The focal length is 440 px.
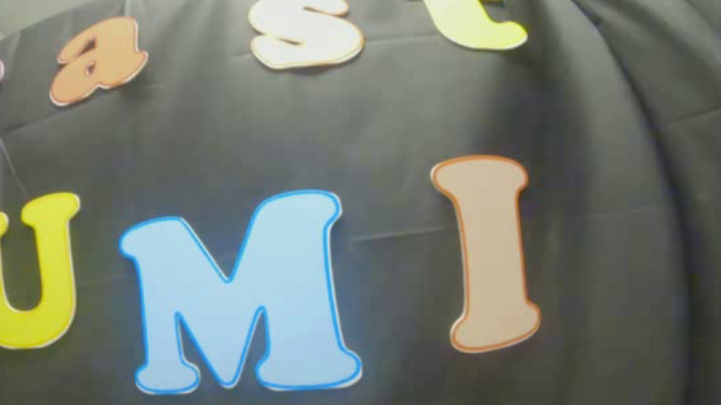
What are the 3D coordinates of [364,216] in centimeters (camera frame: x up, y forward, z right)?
(-2.2, 59.7, 0.6)

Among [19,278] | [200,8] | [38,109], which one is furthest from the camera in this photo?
[200,8]

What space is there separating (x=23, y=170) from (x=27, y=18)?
722 millimetres

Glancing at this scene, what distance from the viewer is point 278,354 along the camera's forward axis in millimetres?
519

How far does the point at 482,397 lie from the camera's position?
0.55 metres

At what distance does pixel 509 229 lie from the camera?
62.7cm

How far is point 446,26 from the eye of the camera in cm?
72.6

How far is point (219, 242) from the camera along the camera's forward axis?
55.8cm

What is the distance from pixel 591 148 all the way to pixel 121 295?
0.82 metres

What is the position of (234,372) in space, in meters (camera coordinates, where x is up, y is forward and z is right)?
(-0.251, 0.503, -0.162)

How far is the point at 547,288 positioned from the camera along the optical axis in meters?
0.62

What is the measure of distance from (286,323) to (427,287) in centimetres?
20.2

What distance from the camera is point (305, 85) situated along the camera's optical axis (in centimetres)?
64.9

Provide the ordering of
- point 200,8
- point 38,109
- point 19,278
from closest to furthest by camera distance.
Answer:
point 19,278 < point 38,109 < point 200,8

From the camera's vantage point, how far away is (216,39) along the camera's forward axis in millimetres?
661

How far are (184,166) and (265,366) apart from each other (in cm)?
34.2

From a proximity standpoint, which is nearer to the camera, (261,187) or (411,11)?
(261,187)

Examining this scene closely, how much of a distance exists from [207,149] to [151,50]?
0.26 meters

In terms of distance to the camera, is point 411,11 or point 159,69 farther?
point 411,11

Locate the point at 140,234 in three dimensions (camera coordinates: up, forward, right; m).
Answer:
(-0.039, 0.542, -0.302)

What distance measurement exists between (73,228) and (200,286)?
0.23 metres

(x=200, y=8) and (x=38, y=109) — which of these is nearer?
(x=38, y=109)

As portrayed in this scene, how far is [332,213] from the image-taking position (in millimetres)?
588
